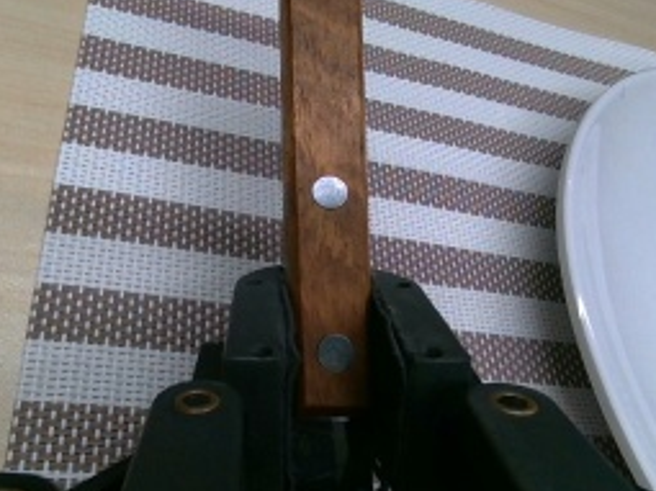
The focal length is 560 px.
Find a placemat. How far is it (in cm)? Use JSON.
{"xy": [484, 78], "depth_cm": 17.5}
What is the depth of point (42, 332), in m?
0.101
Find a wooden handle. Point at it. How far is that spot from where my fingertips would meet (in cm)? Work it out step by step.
Where the fingertips would meet: pixel (325, 327), depth ≈ 11.4 cm
Wooden handle: pixel (340, 230), depth ≈ 8.8 cm
Ahead = object depth − fingertip depth = 8.8 − 11.4 = -2.6 cm
Right of the fingertips ≈ 0.0 cm
Down from the fingertips ≈ -1.7 cm
Total distance = √(ahead² + right² + down²) = √((-2.6)² + 0.0² + (-1.7)²) = 3.1 cm
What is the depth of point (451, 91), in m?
0.167
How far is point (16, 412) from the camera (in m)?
0.094
